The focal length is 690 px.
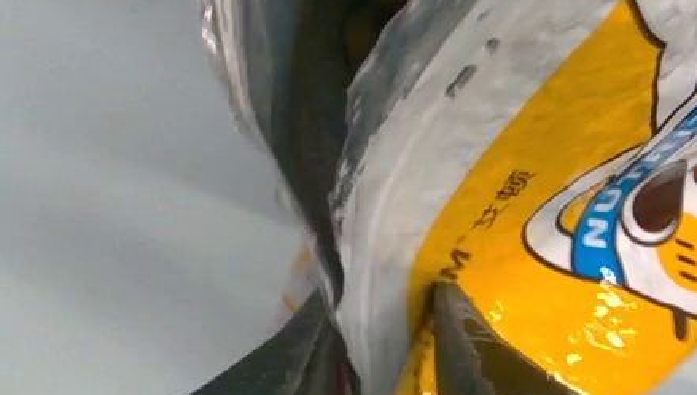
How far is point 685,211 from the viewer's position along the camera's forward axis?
17.9cm

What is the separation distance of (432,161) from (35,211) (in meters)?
0.479

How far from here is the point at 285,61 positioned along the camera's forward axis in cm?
11.8

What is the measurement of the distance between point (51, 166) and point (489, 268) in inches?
17.46

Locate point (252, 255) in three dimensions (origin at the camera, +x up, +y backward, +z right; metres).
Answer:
(-0.038, -0.451, -0.062)

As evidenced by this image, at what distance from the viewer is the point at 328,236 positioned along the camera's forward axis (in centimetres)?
11.5

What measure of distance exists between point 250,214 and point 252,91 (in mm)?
336

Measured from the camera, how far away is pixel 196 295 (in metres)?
0.472

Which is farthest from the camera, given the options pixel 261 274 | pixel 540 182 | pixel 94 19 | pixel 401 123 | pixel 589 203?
pixel 94 19

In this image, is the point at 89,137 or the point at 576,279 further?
the point at 89,137

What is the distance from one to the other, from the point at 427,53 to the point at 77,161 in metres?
0.451

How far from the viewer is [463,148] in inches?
4.59

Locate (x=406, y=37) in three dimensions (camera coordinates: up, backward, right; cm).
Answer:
(2.5, -10.7, 0.9)

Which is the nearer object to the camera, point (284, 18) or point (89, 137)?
point (284, 18)

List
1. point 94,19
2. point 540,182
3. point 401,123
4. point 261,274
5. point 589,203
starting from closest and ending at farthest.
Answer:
point 401,123 → point 540,182 → point 589,203 → point 261,274 → point 94,19

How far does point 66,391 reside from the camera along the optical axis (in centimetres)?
52.7

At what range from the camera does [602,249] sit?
0.167 meters

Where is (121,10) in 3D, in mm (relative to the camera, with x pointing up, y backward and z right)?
(127, -479, -153)

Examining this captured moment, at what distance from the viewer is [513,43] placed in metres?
0.106

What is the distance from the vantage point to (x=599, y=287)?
6.63 inches

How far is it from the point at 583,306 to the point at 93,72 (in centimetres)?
41.9

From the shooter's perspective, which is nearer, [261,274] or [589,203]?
[589,203]
